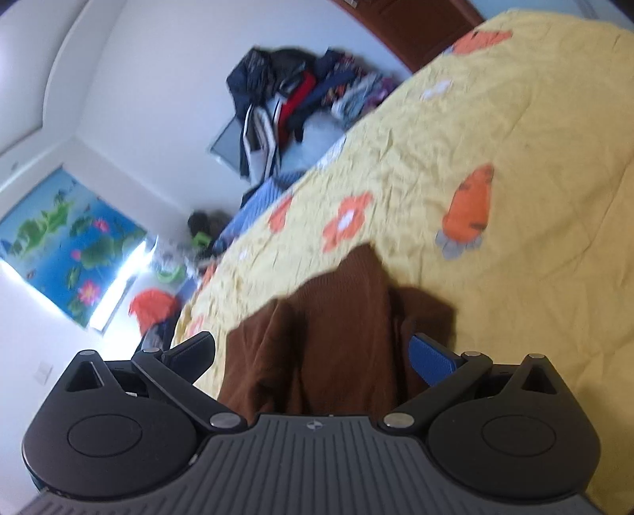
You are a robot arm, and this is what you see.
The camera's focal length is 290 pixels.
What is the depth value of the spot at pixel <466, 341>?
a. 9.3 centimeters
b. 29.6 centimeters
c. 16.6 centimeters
c. 16.6 centimeters
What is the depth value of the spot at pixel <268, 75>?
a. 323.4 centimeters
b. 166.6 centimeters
b. 166.6 centimeters
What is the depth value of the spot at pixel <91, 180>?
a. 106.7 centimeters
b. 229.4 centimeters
b. 229.4 centimeters
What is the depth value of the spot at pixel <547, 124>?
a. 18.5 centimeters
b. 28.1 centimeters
a. 18.5 centimeters
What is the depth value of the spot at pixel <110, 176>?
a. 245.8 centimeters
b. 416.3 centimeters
a. 245.8 centimeters
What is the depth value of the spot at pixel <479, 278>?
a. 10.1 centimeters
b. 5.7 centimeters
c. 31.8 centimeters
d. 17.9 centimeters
d. 17.9 centimeters
